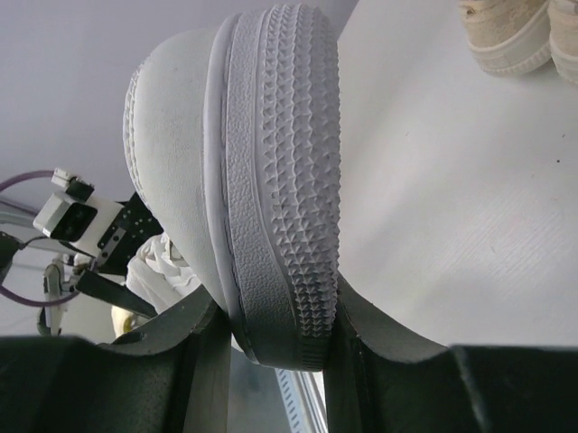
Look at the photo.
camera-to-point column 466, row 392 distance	3.1 cm
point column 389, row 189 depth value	49.2 cm
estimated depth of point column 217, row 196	7.5 cm
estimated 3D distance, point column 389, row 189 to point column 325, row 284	43.5 cm
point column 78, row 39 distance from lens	66.9 cm
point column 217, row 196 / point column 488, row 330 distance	34.6 cm
